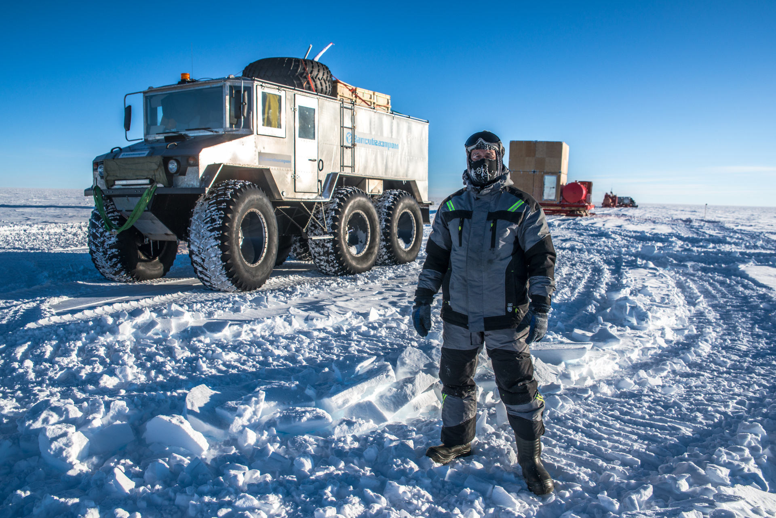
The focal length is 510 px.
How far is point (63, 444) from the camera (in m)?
2.586
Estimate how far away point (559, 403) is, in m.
3.363
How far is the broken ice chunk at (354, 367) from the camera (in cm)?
379.1
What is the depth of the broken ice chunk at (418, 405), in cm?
331.6
